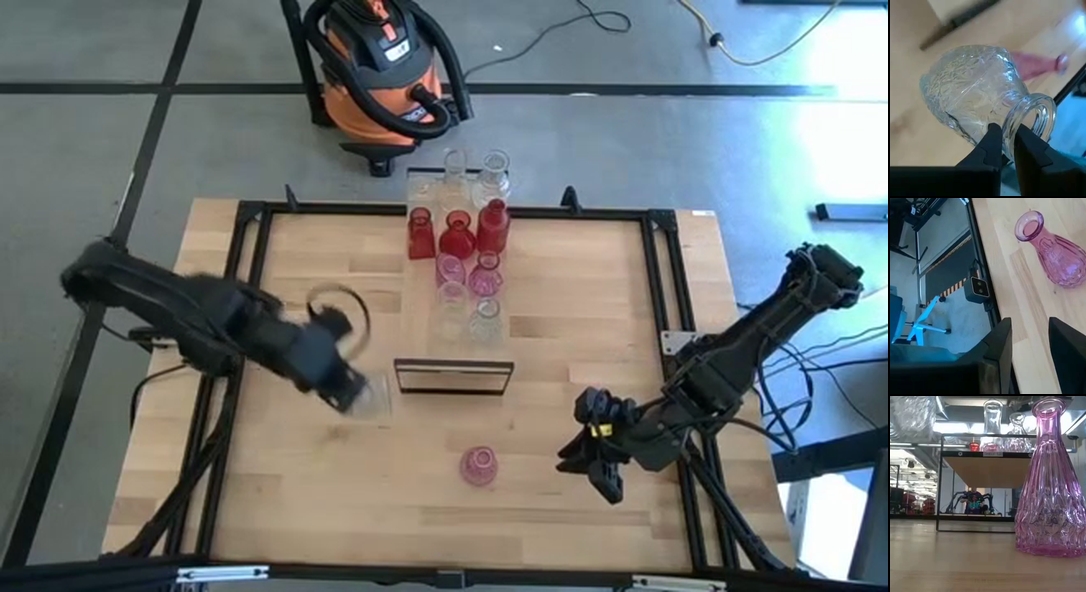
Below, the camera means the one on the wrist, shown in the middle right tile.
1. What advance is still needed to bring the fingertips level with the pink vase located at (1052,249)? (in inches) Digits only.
5.1
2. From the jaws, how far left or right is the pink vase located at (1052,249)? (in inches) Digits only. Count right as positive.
1.5
